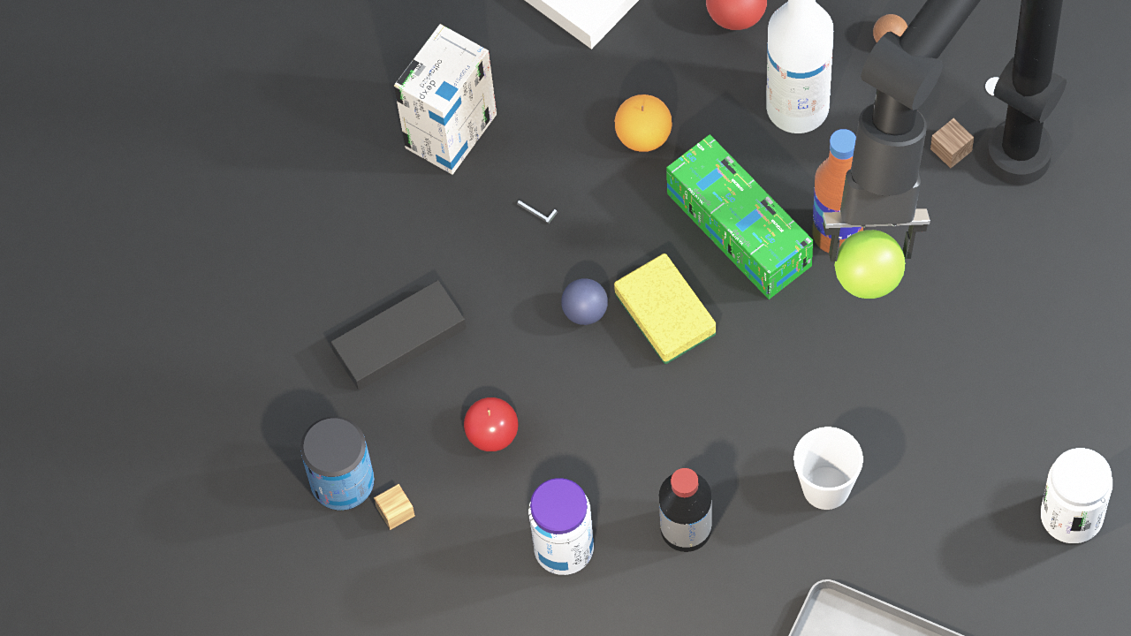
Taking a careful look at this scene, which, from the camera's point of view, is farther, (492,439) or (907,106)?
(492,439)

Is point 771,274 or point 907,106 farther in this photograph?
point 771,274

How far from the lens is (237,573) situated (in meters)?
3.948

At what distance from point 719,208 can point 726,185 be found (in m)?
0.031

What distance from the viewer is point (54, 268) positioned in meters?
4.123

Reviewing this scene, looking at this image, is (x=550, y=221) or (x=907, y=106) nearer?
(x=907, y=106)

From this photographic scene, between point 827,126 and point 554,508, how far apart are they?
64.8 centimetres

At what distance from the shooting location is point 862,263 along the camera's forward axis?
3704mm

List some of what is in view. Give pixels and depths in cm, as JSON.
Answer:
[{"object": "block", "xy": [394, 506], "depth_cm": 394.0}, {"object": "jar", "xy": [1076, 495], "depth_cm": 381.2}]

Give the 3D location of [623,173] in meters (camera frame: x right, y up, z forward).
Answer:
(0.070, 0.174, 4.145)

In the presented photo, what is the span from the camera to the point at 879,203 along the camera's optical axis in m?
3.659

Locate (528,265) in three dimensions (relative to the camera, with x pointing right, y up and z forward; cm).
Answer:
(-4.4, 6.2, 409.8)

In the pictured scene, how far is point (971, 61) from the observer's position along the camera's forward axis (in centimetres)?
418.9

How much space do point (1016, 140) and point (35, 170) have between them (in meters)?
1.180

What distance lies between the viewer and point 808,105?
161.30 inches

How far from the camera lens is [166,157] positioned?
418.1 cm

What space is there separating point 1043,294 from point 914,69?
617 mm

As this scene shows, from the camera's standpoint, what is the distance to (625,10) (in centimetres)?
422.8
